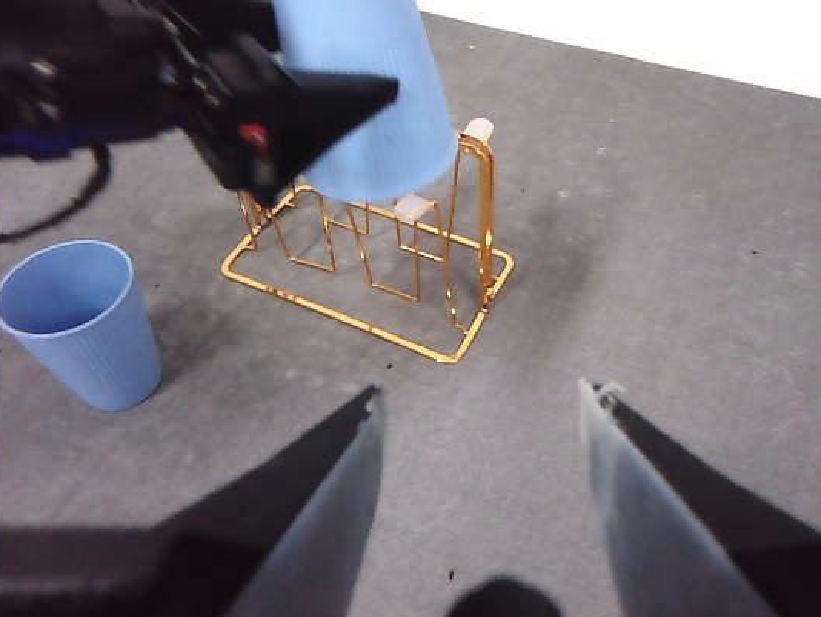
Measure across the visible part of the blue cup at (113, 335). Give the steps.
Actual size: about 12.0 cm
Opposite edges: (28, 257), (161, 379)
Size in pixels = sqrt((161 - 28)^2 + (379 - 257)^2) = 180 px
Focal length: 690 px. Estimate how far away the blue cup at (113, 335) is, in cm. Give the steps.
Distance from the camera = focal length * actual size / size in pixels = 690 * 12.0 / 180 = 46.0 cm
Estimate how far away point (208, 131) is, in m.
0.302
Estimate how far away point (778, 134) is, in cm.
74.6
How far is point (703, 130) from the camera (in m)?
0.748
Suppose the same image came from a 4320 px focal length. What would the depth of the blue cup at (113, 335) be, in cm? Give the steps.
Distance from the camera = focal length * actual size / size in pixels = 4320 * 12.0 / 180 = 288.0 cm
